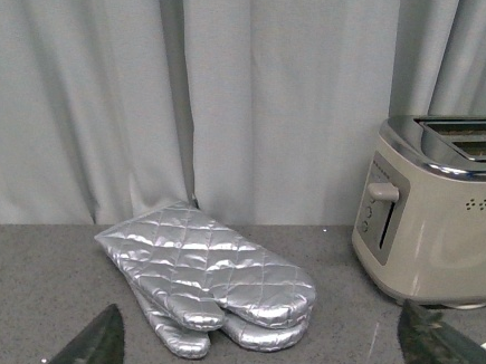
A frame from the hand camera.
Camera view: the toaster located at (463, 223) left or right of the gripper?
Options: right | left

right

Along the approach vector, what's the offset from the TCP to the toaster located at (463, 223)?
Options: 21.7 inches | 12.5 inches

12.5 inches

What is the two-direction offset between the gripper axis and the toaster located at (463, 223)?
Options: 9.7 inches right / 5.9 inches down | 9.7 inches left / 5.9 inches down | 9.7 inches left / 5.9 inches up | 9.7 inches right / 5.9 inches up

9.7 inches right / 5.9 inches down

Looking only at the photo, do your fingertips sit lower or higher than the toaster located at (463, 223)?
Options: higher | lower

lower

